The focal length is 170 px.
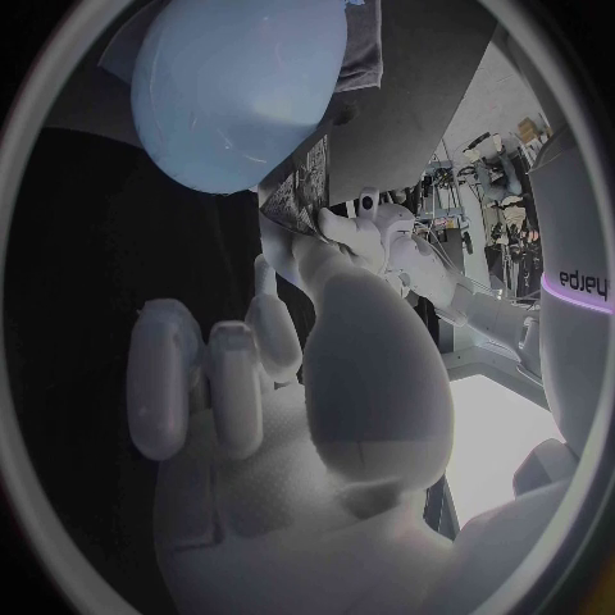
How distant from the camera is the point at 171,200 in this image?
21.36 inches

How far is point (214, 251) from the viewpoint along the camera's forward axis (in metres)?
0.789

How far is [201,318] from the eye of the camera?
0.679 m

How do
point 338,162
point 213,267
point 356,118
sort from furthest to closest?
point 213,267 > point 338,162 > point 356,118

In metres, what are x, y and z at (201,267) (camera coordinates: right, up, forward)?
(-0.464, 0.144, 0.702)

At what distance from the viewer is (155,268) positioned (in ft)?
1.585

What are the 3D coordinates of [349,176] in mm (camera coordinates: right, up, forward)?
(146, 330, 475)

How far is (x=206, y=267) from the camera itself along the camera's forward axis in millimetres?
734

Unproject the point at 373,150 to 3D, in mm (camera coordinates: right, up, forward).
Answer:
(187, 332, 364)

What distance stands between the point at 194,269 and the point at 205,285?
0.081m

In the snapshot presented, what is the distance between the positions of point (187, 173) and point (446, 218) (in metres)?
1.628

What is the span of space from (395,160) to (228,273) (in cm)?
85.2

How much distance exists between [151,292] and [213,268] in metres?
0.337

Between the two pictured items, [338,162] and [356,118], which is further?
[338,162]

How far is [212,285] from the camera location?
756 mm

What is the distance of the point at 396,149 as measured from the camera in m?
0.355

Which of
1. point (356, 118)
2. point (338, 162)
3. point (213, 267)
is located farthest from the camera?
point (213, 267)

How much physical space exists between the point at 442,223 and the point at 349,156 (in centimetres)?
126.1

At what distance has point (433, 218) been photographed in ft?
3.488

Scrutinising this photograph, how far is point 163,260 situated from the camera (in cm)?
51.6

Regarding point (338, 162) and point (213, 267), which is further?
point (213, 267)

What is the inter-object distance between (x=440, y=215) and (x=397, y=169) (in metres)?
0.995
